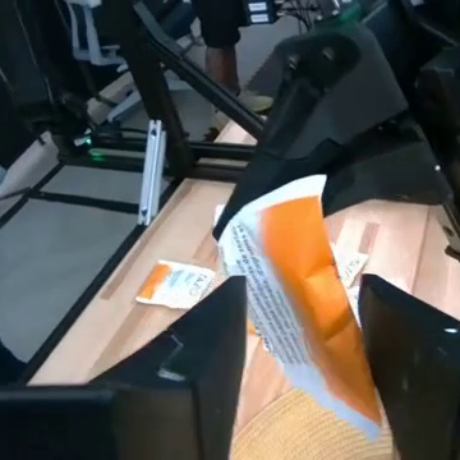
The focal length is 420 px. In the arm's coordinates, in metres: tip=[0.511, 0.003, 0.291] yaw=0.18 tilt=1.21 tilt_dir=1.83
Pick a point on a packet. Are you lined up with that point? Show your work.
Packet: pixel (275, 244)
Going straight down, the gripper lands at: (311, 296)
Error right in the image ≈ -0.006 m
Error up in the image ≈ 0.005 m
Image right, in the arm's axes = (cos(yaw), sin(yaw)) = (cos(0.18), sin(0.18)) = (0.984, 0.179)
Image up, in the arm's axes = (-sin(yaw), cos(yaw)) = (-0.179, 0.984)
Move = error right · image right + error up · image up = -0.006 · (0.984, 0.179) + 0.005 · (-0.179, 0.984) = (-0.007, 0.004) m
Target = tip + move = (0.511, 0.003) + (-0.007, 0.004) = (0.504, 0.007) m
Distance to move = √((-0.007)² + 0.004²) = 0.008 m
Lined up (within 0.02 m)? 0.008 < 0.02, so yes
